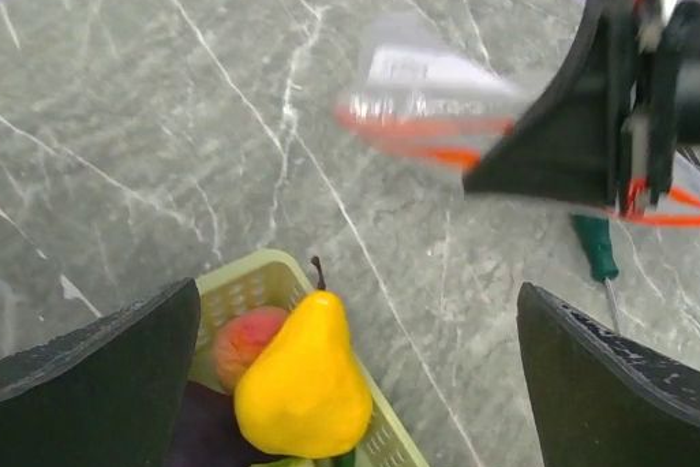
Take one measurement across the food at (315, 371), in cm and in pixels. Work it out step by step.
Physical size ≈ 6.3 cm
Edges: (270, 343), (371, 405)
Apparent size = √((371 - 270)² + (405 - 343)²) = 119 px
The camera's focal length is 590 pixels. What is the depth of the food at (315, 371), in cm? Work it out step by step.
Distance = focal length · physical size / apparent size = 590 · 6.3 / 119 = 31.2 cm
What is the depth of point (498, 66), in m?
0.61
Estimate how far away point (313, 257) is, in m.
0.46
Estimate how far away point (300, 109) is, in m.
0.54
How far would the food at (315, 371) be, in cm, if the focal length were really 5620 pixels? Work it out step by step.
Distance = focal length · physical size / apparent size = 5620 · 6.3 / 119 = 297.5 cm
